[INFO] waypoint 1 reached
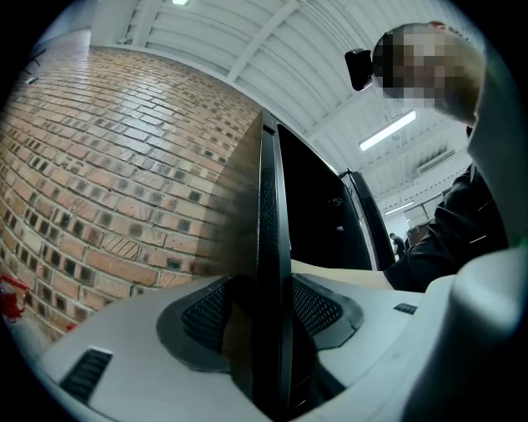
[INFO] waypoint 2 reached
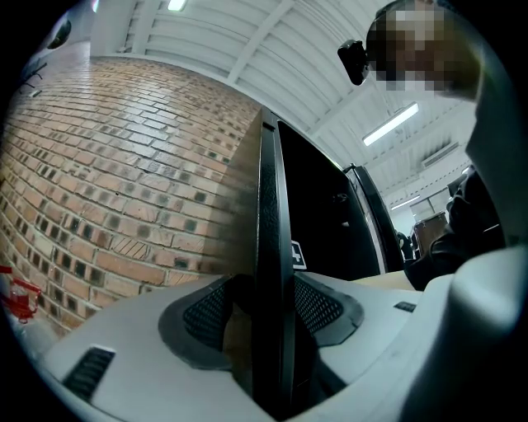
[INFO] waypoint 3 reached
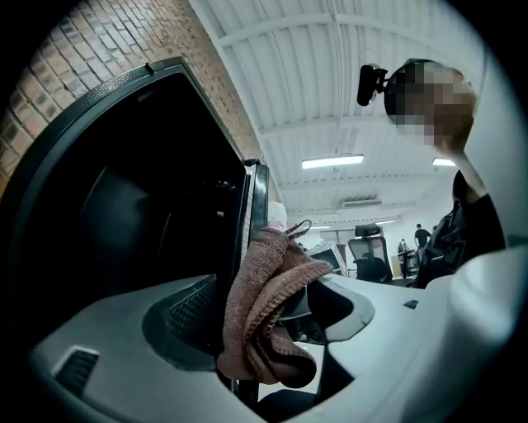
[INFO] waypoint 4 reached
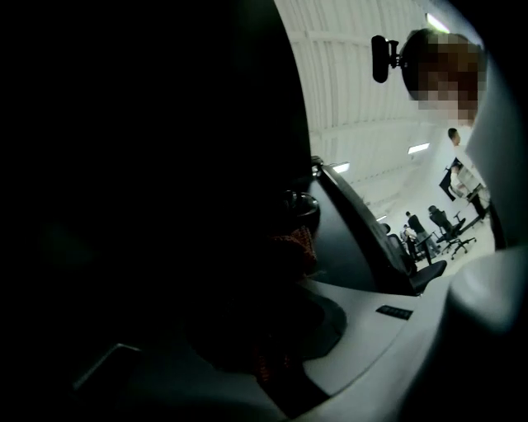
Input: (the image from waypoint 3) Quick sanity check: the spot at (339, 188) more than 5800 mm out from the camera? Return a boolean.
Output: false
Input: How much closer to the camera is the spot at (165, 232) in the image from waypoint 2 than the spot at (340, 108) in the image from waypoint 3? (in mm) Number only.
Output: 1023
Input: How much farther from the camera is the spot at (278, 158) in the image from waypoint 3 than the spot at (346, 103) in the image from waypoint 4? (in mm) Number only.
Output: 961
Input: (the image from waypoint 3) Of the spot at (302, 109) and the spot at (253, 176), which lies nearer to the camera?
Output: spot at (253, 176)
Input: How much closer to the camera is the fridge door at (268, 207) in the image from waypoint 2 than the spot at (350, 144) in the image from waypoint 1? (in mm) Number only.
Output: 1746
